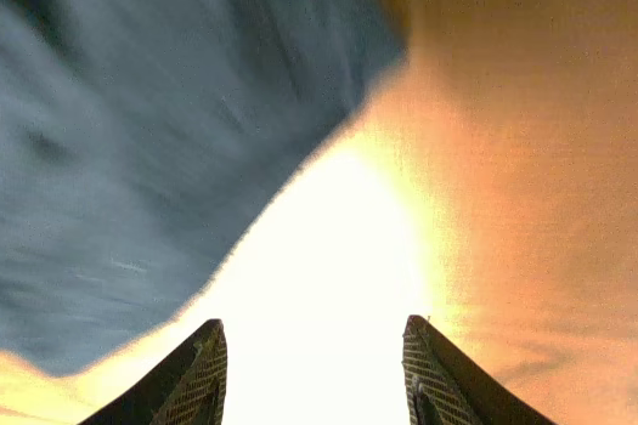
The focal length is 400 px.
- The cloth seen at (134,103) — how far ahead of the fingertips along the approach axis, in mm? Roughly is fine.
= 99
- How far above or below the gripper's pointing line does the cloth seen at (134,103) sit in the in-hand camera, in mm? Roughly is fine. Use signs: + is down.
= -41
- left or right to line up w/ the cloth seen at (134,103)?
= left
